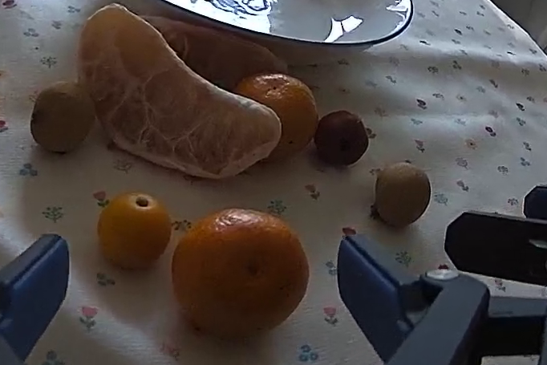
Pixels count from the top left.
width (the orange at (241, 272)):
4.3 cm
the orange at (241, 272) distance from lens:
17.7 cm
